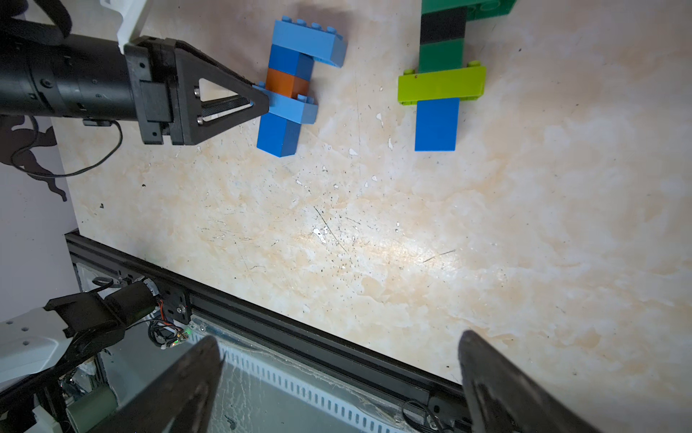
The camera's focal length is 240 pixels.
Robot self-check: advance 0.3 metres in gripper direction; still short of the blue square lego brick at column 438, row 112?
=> No.
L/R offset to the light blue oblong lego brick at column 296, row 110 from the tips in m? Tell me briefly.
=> Just about 0.043 metres to the left.
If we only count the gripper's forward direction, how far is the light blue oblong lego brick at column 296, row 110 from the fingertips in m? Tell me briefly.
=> About 0.195 metres.
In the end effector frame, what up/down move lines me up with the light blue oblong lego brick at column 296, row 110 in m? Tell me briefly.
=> 0.061 metres up in the tool frame.
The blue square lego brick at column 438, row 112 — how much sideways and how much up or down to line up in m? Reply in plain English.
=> 0.080 metres to the right and 0.066 metres up to line up with the blue square lego brick at column 438, row 112.
